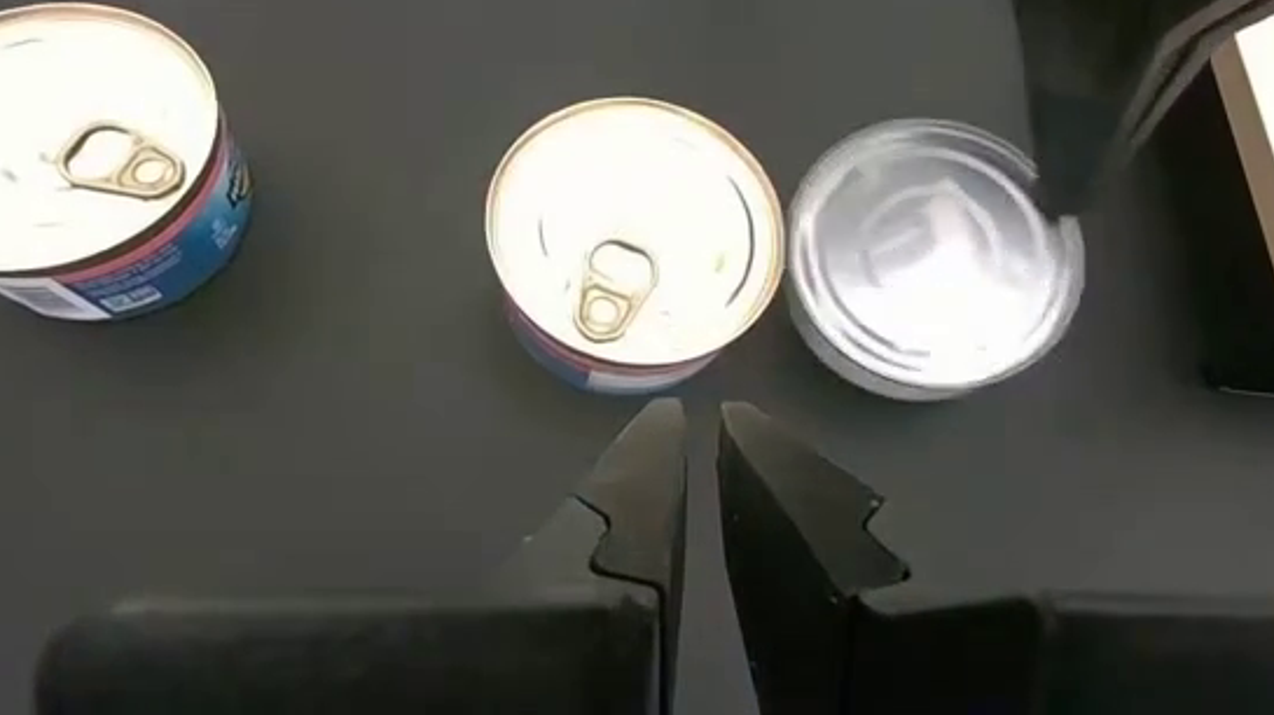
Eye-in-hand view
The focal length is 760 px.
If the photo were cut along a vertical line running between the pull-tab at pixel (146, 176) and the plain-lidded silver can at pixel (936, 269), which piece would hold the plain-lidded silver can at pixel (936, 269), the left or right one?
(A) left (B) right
B
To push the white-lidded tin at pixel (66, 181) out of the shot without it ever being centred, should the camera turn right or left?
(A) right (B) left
A
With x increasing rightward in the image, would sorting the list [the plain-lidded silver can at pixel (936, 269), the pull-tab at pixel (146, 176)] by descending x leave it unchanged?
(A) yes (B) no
A
